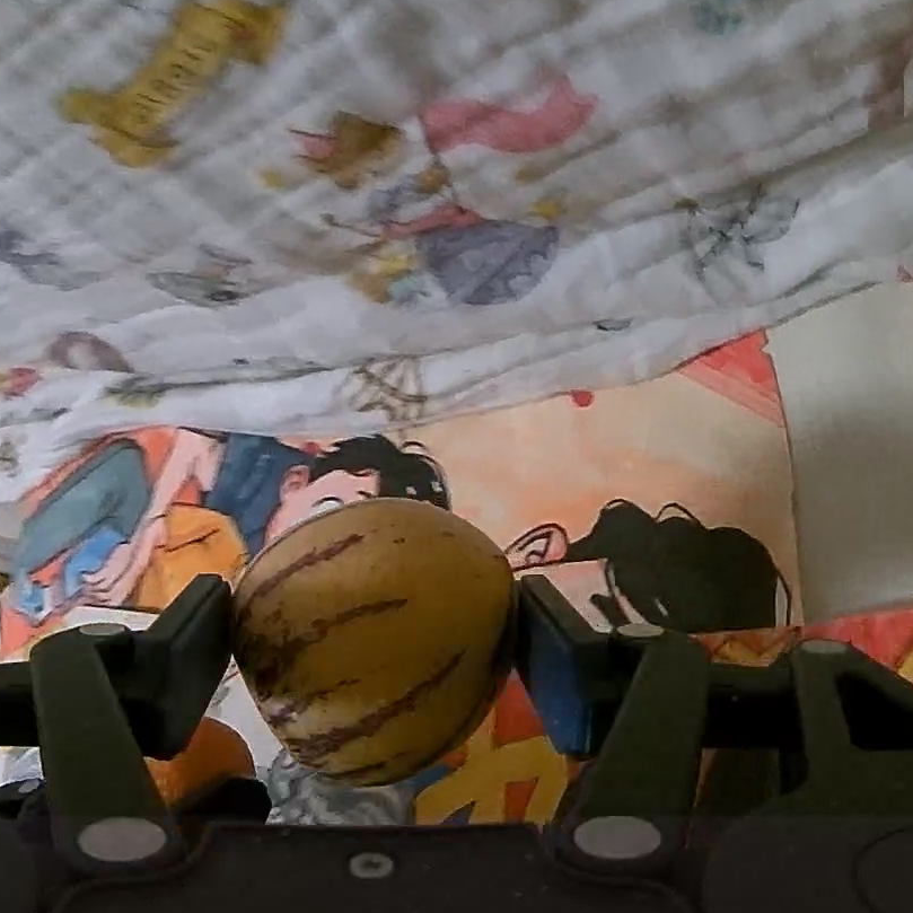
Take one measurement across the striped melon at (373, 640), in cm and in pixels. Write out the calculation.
Real span ≈ 4.4 cm
Endpoints: (256, 700), (510, 571)
Apparent span = sqrt((510 - 256)^2 + (700 - 571)^2) = 285 px
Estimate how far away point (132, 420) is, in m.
0.361
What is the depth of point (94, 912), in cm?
4.8
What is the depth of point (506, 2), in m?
0.163
